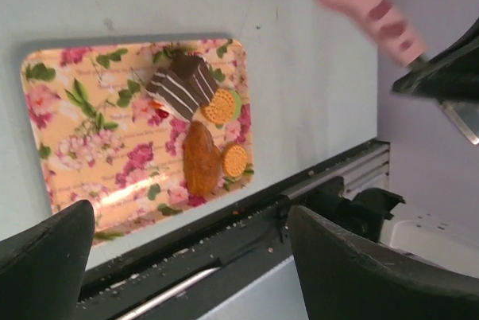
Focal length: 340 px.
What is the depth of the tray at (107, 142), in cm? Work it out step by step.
Actual span ≈ 21.4 cm
Edge pixels: (131, 44), (147, 224)
Span in pixels = √((147 - 131)² + (224 - 44)²) = 181 px
Depth = focal length · actual span / span in pixels = 340 · 21.4 / 181 = 40.2 cm
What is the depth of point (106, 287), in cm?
42.0
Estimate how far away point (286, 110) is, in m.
0.574
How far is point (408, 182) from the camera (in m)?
0.807
